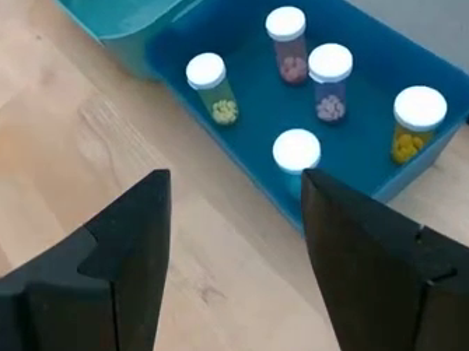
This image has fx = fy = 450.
As the camera sees it, on which side, right or left, is the white cap at (420, 104) free to be touched without a sideways swipe also catching the bottle at (206, 69)?
Answer: right
Counting objects from the left edge of the photo, would the bottle at (206, 69) be counted before the white cap at (420, 104)?
Answer: yes
